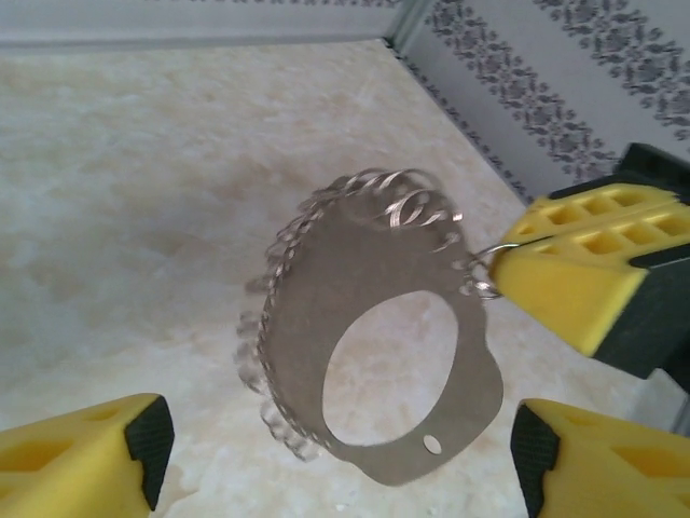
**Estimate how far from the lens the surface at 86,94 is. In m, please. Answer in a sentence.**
The depth at the surface at 86,94 is 0.420 metres.

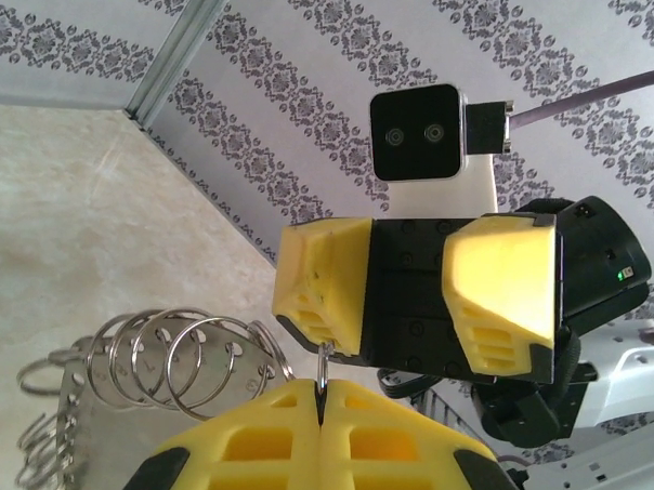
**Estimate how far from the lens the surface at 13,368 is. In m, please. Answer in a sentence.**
The depth at the surface at 13,368 is 0.317 metres.

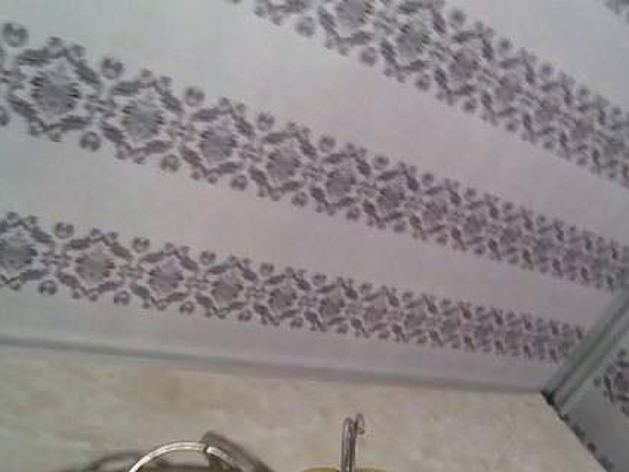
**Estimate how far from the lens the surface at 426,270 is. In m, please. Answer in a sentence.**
The depth at the surface at 426,270 is 0.638 metres.

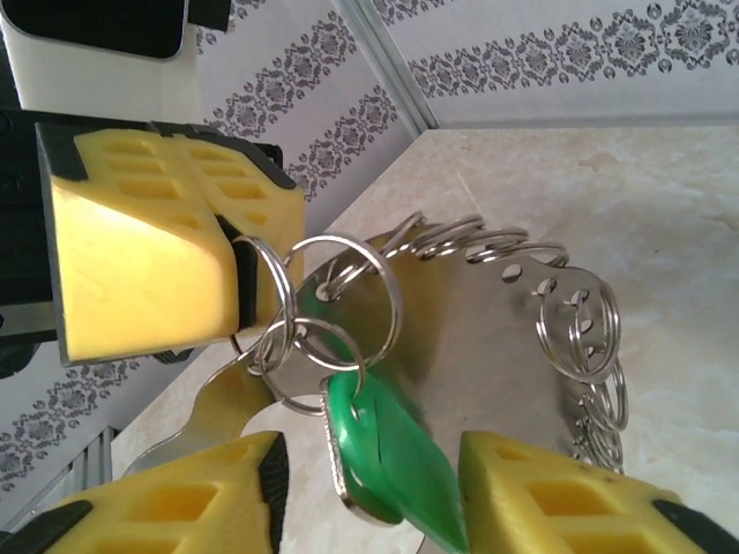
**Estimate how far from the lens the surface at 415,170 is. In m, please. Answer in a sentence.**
The depth at the surface at 415,170 is 0.706 metres.

